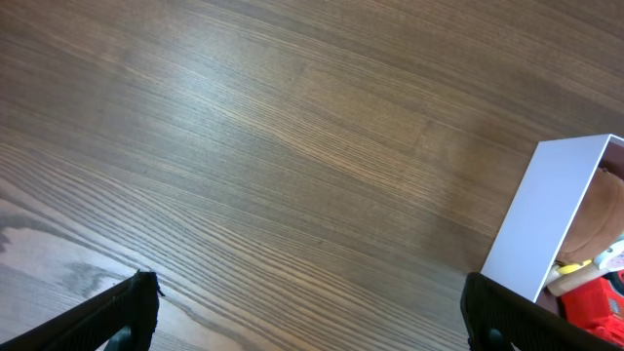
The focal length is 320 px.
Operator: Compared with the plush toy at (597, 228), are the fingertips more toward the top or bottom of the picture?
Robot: Bottom.
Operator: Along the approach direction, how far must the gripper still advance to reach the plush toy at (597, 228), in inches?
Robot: Approximately 7.1 inches.
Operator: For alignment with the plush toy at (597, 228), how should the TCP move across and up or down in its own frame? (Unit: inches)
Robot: Right by 10.9 inches / down by 4.3 inches.
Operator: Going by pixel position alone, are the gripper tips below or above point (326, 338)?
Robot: Above.
